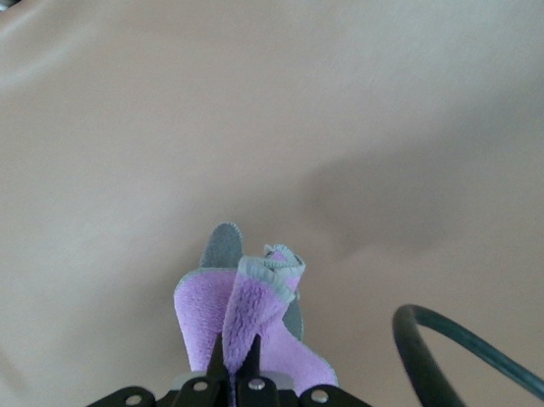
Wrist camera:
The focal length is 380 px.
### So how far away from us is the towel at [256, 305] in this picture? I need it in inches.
5.5 in

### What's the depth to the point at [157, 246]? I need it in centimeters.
46.0 cm

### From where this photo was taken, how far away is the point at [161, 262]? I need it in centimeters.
46.4 cm

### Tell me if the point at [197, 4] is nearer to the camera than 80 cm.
yes

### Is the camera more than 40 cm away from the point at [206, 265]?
no

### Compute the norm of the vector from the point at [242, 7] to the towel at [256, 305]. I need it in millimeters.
351 mm

